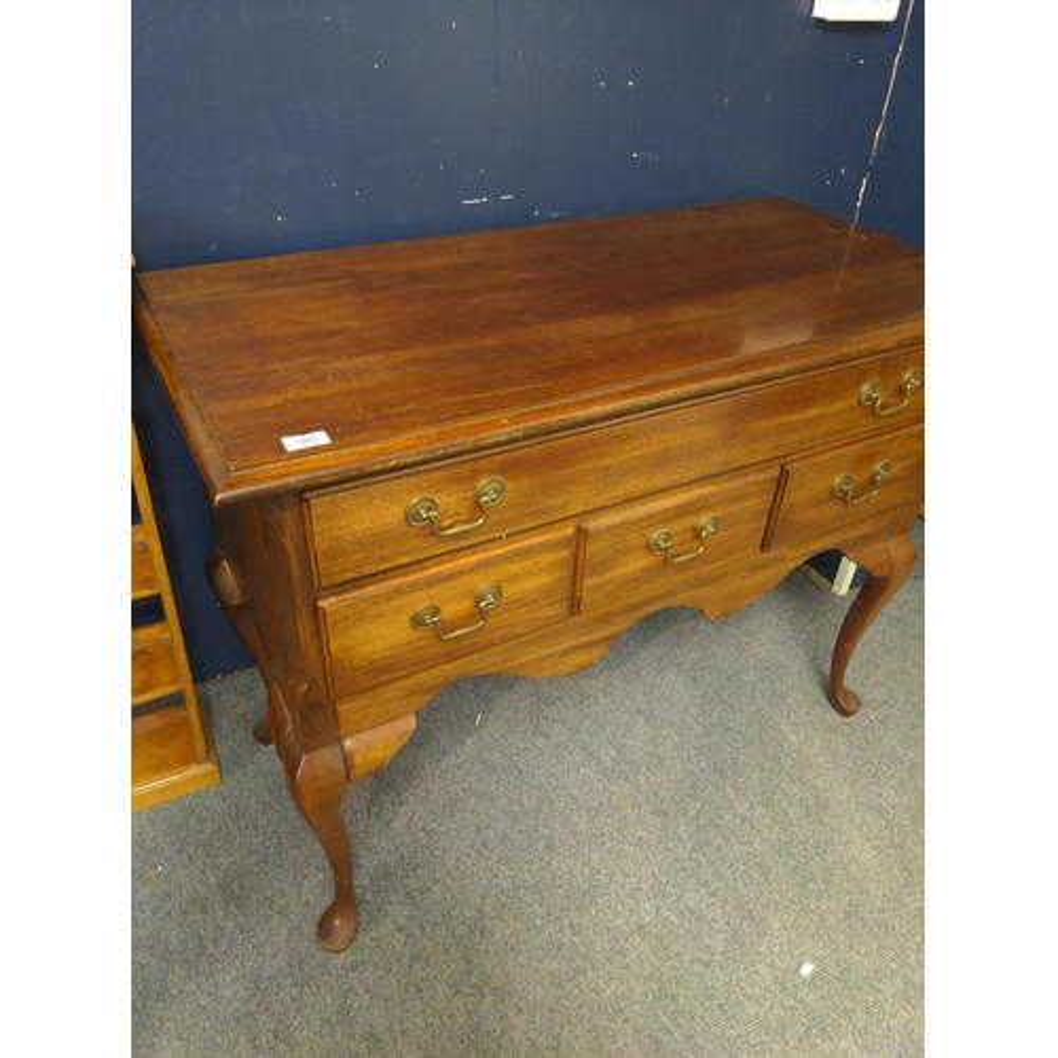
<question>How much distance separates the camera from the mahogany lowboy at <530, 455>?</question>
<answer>147.0 centimetres</answer>
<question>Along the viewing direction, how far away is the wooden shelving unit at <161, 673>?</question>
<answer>198.0 centimetres</answer>
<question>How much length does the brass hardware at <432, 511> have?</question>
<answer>12.1 centimetres</answer>
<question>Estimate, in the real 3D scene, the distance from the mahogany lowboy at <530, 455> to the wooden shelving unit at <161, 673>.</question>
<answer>85.3 centimetres</answer>
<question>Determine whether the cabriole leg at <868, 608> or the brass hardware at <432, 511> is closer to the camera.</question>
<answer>the brass hardware</answer>
